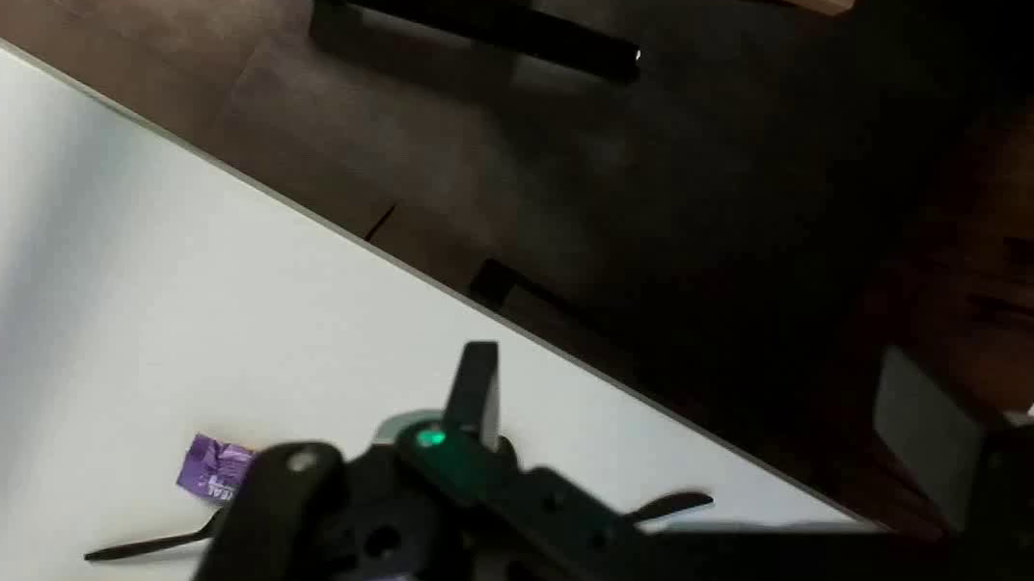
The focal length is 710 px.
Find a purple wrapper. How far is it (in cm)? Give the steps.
Pixel: (215, 461)
Edges: (202, 498), (224, 443)
Size in pixels = √((224 - 202)² + (498 - 443)²) = 59 px
Physical size ≈ 4.4 cm
Distance = focal length · physical size / size in pixels = 710 · 4.4 / 59 = 52.9 cm
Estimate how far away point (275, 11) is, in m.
1.290
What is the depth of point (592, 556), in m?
0.082
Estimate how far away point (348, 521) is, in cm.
10.8
